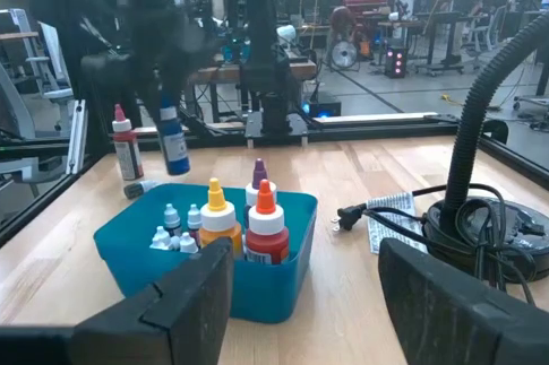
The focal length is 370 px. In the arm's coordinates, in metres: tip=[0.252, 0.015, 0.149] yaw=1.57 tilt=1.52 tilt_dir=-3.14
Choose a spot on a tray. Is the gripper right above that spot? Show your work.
Tray: at (262, 294)
Where the gripper would land: below the image
Offset right in the image ≈ -0.026 m
Offset up in the image ≈ 0.140 m
Image right, in the arm's axes = (cos(yaw), sin(yaw)) = (cos(1.57), sin(1.57)) = (0.001, 1.000)
Image up, in the arm's axes = (-sin(yaw), cos(yaw)) = (-1.000, 0.001)
Move = offset right × image right + offset up × image up = -0.026 × (0.001, 1.000) + 0.140 × (-1.000, 0.001) = (-0.140, -0.026) m
Target = tip + move = (0.252, 0.015) + (-0.140, -0.026) = (0.112, -0.011) m
Length of the move = √((-0.140)² + (-0.026)²) = 0.142 m
Lined up (within 0.02 m)? 0.142 ≥ 0.02, so no
